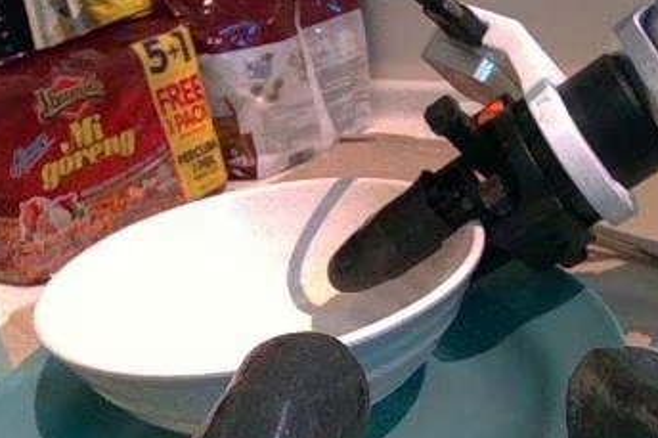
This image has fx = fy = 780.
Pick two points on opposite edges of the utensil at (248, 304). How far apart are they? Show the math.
Real span ≈ 13.9 cm
Edges: (41, 339), (473, 267)
Apparent span = sqrt((473 - 41)^2 + (339 - 267)^2) = 438 px
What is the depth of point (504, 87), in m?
0.30
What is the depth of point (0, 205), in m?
0.44
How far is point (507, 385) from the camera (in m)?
0.28
